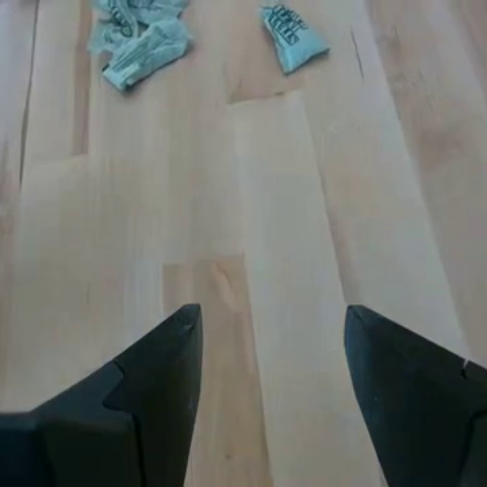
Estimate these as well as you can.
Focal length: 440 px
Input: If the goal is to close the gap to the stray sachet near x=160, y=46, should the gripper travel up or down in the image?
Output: Up.
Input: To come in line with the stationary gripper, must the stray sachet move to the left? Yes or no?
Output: No.
